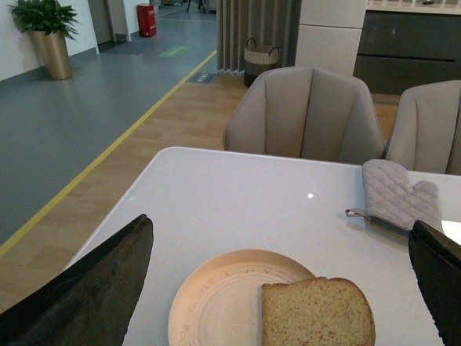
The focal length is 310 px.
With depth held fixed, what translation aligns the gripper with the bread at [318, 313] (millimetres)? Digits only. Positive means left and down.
-79, +299
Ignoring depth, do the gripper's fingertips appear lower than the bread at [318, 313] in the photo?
no
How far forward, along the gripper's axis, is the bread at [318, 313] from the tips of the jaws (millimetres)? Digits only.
171
